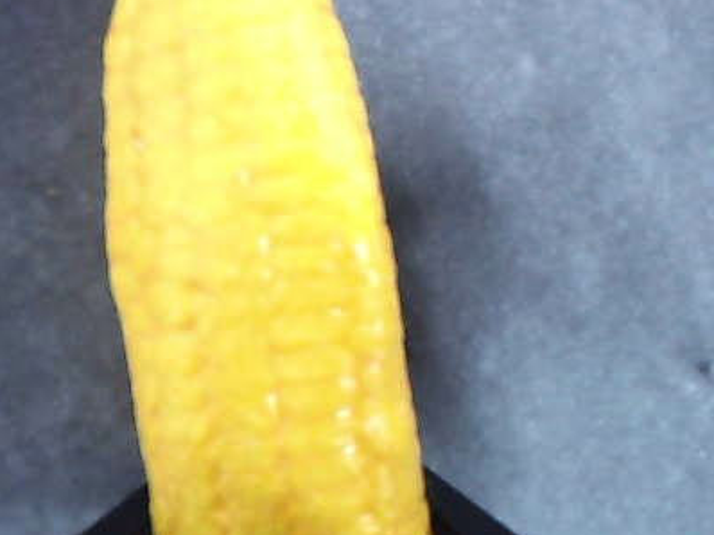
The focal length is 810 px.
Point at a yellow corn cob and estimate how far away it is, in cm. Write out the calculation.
Position in the image: (250, 241)
Endpoints: (128, 354), (399, 317)
Apparent span = √((399 - 128)² + (354 - 317)²) = 274 px
Real span ≈ 3.5 cm
Depth = focal length · real span / apparent span = 810 · 3.5 / 274 = 10.3 cm
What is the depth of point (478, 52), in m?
0.142
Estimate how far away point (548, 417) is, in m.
0.150
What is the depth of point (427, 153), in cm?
14.3
